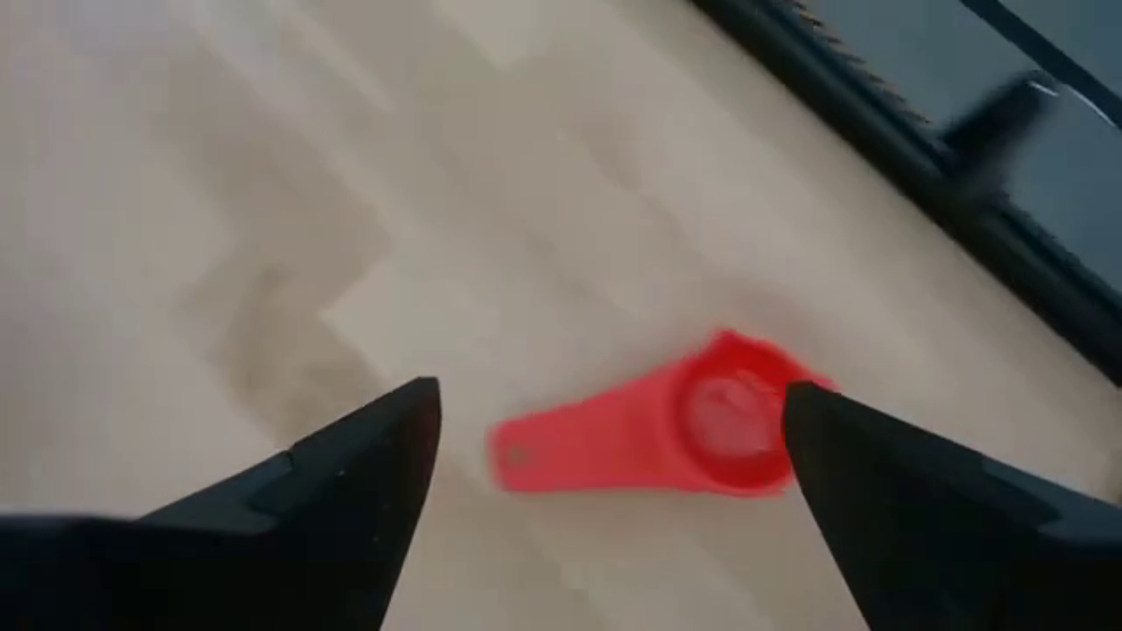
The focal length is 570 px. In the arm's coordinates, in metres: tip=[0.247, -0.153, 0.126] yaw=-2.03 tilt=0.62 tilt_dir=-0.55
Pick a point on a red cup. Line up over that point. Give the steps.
Red cup: at (675, 430)
Spot straight below the gripper: (566, 435)
Offset right in the picture ≈ 0.042 m
Offset up in the picture ≈ 0.001 m
Picture right, in the arm's axes = (cos(yaw), sin(yaw)) = (cos(-2.03), sin(-2.03)) = (-0.443, -0.896)
Picture up, in the arm's axes = (-sin(yaw), cos(yaw)) = (0.896, -0.443)
Move = offset right × picture right + offset up × picture up = 0.042 × (-0.443, -0.896) + 0.001 × (0.896, -0.443) = (-0.018, -0.038) m
Goal = tip + move = (0.247, -0.153) + (-0.018, -0.038) = (0.229, -0.191) m
Distance to move = √((-0.018)² + (-0.038)²) = 0.042 m
Lined up before moving (within 0.02 m)? 0.042 ≥ 0.02, so no
